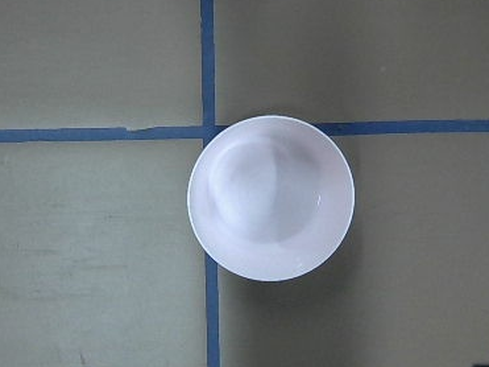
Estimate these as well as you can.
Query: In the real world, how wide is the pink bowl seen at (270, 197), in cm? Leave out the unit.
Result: 12.1
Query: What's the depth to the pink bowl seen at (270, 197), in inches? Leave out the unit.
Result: 18.9
